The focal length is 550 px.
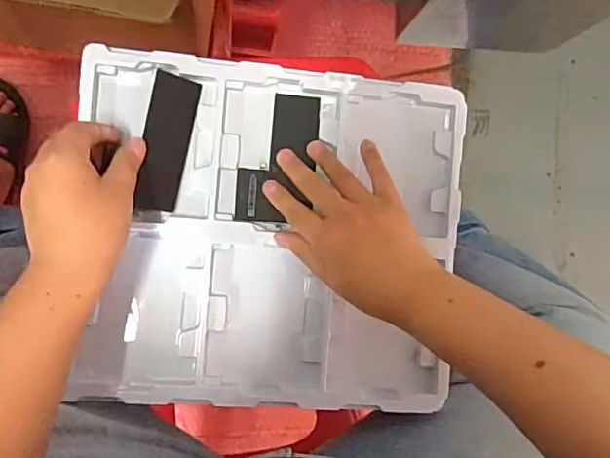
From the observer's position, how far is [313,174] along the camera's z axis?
442 millimetres

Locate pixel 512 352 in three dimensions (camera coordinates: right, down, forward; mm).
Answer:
(130, 78, 347)

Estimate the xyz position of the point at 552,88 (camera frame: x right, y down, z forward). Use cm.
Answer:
(49.4, -28.1, 110.0)

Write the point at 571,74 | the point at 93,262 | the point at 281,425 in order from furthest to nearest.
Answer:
the point at 571,74 → the point at 281,425 → the point at 93,262

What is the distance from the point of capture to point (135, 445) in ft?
1.45

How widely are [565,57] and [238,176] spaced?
0.89 m

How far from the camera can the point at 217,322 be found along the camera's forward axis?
0.45 metres

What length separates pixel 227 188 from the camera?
0.46m

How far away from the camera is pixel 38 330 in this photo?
1.037 ft

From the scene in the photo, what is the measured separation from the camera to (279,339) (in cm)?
46.5

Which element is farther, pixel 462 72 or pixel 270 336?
pixel 462 72

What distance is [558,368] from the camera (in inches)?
12.86

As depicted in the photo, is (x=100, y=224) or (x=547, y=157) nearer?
(x=100, y=224)

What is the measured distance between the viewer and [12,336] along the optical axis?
0.31 metres

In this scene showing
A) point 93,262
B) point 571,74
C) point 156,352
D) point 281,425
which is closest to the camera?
point 93,262

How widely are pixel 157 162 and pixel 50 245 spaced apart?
12.2cm

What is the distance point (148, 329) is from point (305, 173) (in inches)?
7.06

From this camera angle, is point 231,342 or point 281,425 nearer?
point 231,342

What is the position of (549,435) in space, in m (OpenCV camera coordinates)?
(0.144, 0.122, 0.326)

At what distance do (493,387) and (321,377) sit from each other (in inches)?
5.92

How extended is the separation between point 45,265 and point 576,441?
33.0 centimetres

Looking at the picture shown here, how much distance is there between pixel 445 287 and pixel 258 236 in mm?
161

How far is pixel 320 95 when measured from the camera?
0.47 metres
